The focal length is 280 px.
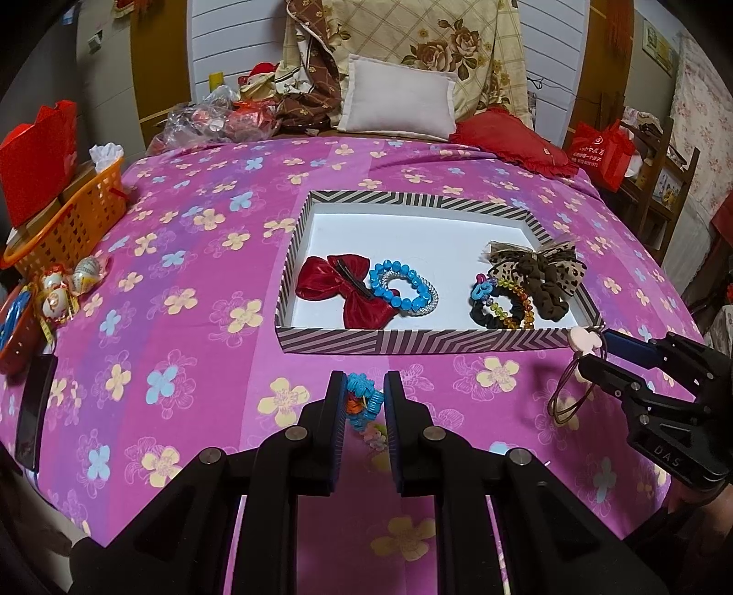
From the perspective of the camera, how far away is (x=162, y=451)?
0.160 metres

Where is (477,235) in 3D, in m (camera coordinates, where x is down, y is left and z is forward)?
(-0.099, -0.151, 0.359)

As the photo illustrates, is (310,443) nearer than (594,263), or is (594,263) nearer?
(310,443)

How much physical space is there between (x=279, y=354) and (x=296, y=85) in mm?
964

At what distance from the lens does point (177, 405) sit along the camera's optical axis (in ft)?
0.616

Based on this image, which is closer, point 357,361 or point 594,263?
point 357,361

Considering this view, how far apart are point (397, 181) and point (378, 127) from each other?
1.597 feet

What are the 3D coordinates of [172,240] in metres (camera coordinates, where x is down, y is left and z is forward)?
(-0.096, 0.279, 0.325)

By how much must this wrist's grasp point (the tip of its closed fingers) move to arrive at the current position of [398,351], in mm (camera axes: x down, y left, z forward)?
(1, -26, 97)

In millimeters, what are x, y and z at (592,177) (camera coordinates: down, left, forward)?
(-559, -965, 819)

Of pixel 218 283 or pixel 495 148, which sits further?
pixel 495 148

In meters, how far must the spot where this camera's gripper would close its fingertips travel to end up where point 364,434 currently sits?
0.082

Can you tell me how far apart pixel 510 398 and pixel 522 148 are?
2.486ft

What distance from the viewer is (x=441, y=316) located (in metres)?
0.265

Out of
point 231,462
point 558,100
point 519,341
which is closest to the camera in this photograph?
point 231,462

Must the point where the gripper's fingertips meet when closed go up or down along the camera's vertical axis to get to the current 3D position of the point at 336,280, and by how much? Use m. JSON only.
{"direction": "up", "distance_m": 0.061}

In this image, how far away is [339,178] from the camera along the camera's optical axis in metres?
0.439

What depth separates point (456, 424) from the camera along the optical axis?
197mm

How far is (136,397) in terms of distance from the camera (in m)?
0.184

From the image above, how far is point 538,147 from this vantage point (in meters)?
0.618

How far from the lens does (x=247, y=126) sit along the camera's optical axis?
2.285 feet

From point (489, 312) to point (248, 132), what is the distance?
861 mm

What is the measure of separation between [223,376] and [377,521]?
6.51 inches

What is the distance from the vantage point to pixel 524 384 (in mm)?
218

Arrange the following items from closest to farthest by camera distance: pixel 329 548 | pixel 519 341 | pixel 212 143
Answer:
pixel 329 548, pixel 519 341, pixel 212 143

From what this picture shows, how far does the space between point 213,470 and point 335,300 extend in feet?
0.708

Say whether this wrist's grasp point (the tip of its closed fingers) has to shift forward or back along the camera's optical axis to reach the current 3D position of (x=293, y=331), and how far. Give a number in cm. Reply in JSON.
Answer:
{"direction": "forward", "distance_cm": 7.2}
